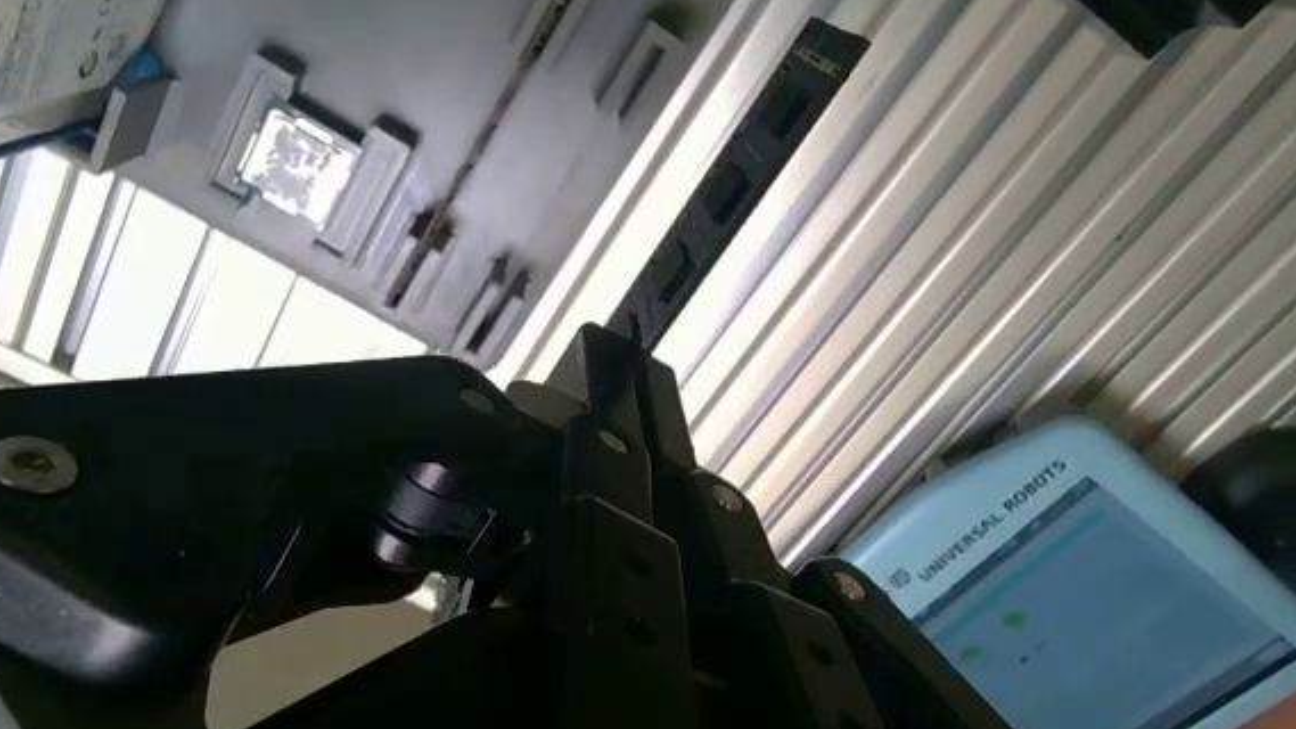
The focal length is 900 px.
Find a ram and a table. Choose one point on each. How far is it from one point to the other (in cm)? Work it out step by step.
Ram: at (755, 156), depth: about 14.0 cm
Table: at (953, 213), depth: about 35.8 cm
Difference across the image: about 12.8 cm
Depth difference = 35.8 - 14.0 = 21.8 cm
Straight-line distance = sqrt(difference across the image^2 + depth difference^2) = sqrt(12.8^2 + 21.8^2) = 25.3 cm
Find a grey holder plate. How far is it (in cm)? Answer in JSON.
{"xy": [424, 7], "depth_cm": 31.8}
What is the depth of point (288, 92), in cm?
32.4
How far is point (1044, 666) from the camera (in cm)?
43.5
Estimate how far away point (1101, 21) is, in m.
0.203
